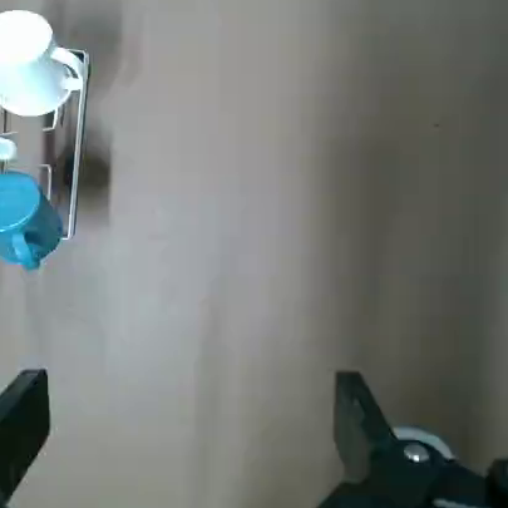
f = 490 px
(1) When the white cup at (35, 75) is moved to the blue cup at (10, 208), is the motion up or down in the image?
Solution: Down
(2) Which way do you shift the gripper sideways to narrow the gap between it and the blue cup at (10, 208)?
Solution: Left
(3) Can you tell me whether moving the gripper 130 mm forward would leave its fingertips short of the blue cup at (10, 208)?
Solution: Yes
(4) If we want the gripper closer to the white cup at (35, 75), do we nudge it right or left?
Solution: Left
